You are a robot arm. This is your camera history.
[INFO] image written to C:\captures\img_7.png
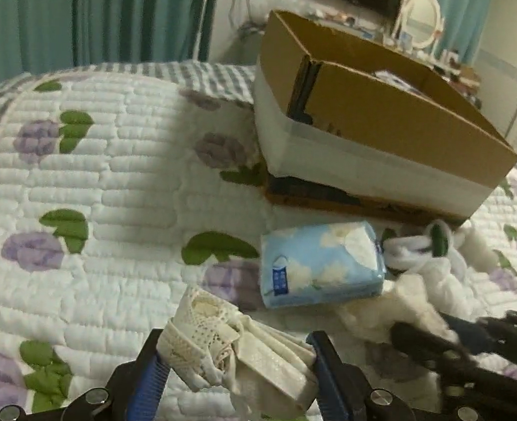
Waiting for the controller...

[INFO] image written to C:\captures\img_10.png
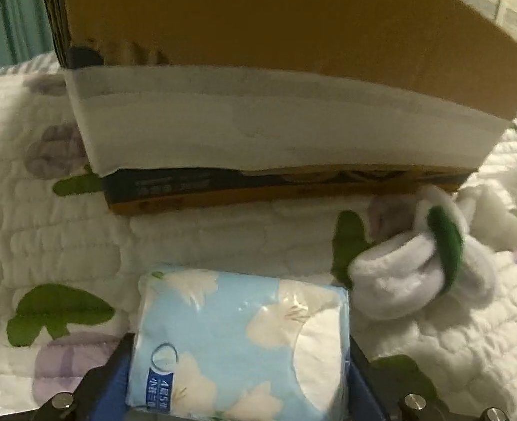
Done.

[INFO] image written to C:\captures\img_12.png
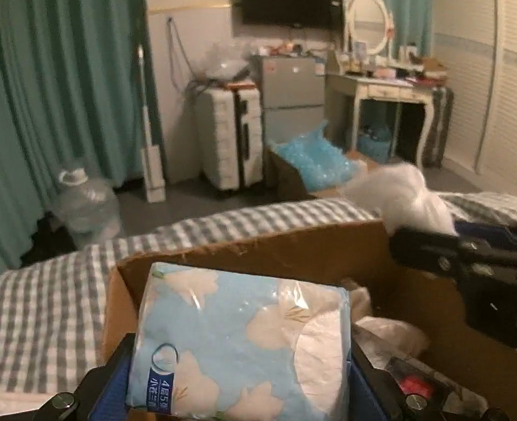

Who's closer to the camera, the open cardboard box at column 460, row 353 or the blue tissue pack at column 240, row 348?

the blue tissue pack

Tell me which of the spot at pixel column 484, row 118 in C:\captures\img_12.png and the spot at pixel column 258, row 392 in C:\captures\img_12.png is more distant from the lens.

the spot at pixel column 484, row 118 in C:\captures\img_12.png

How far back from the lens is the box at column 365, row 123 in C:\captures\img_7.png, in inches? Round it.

6 inches

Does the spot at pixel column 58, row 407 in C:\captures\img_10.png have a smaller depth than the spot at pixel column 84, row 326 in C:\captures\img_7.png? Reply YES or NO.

YES

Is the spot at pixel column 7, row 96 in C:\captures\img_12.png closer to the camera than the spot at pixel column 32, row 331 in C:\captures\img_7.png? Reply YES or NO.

NO

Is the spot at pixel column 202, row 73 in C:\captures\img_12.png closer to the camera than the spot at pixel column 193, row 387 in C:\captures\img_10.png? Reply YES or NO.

NO

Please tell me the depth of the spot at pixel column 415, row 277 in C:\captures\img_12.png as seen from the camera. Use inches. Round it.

8 inches

